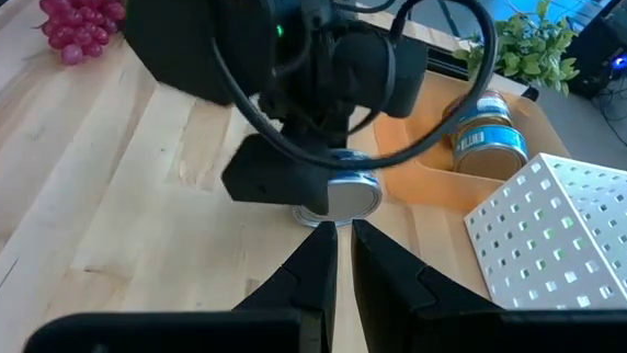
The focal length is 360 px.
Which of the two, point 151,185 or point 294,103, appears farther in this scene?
point 151,185

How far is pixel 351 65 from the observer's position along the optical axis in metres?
0.216

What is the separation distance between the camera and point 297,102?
0.232 m

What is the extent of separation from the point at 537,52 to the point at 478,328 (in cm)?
58.3

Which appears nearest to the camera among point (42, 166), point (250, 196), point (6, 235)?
point (250, 196)

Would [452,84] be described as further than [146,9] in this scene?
Yes

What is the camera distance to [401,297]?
6.3 centimetres

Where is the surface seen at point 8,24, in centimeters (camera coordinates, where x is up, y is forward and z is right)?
(16.6, 39.1, -33.3)

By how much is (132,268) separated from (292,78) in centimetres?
19.2

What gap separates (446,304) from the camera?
0.194ft

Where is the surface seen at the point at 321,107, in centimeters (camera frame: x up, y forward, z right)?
(4.4, 23.1, 0.5)

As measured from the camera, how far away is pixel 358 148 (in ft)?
1.452

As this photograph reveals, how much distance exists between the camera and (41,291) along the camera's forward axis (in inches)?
9.80

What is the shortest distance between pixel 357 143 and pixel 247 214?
17.9 centimetres

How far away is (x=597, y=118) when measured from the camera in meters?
2.835

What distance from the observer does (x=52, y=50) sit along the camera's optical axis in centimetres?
38.8

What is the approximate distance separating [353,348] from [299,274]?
254 millimetres

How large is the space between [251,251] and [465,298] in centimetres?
27.1

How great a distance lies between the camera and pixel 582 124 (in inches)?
106.26

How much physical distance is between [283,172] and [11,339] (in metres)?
0.209

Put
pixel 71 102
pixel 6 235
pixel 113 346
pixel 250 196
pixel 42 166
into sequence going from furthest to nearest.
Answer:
pixel 71 102 → pixel 42 166 → pixel 6 235 → pixel 250 196 → pixel 113 346

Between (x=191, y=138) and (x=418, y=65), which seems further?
(x=191, y=138)

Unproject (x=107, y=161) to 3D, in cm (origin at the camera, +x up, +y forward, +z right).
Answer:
(1.4, 32.6, -18.8)
